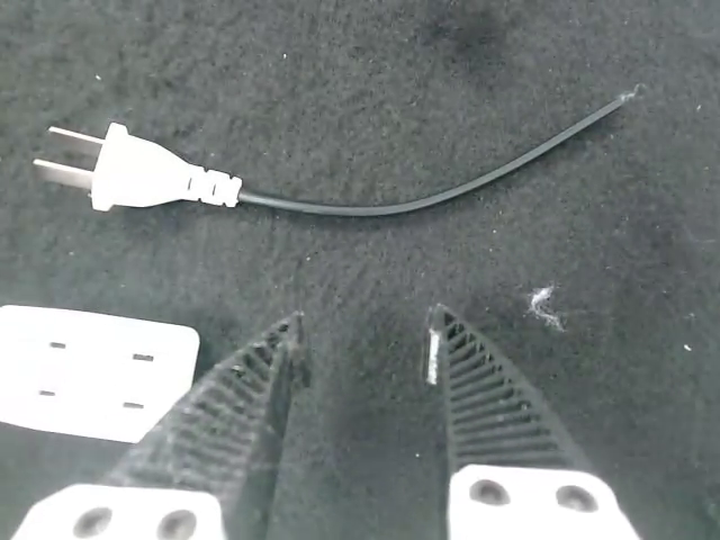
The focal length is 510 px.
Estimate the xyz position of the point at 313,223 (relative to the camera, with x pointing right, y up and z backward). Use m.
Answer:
(-0.013, 0.012, -0.157)

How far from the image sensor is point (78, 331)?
0.141m

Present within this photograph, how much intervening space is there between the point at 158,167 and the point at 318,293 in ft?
0.198

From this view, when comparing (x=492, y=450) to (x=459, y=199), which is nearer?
(x=492, y=450)

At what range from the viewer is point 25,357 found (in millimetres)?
139

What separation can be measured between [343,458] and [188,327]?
59 millimetres

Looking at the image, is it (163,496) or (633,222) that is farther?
(633,222)

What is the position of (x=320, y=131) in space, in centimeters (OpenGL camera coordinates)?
(-1.1, 4.2, -16.2)

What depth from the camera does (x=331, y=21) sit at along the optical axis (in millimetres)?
169

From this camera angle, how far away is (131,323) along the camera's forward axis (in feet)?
0.470

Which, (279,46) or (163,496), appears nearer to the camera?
(163,496)

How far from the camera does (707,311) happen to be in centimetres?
16.1

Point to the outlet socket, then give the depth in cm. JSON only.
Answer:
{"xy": [96, 372], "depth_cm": 14.1}

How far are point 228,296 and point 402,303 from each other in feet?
0.171

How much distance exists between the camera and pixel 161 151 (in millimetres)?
154

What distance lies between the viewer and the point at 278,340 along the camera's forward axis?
11.7 cm

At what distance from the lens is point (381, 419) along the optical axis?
0.149m

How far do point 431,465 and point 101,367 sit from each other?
9.7 centimetres
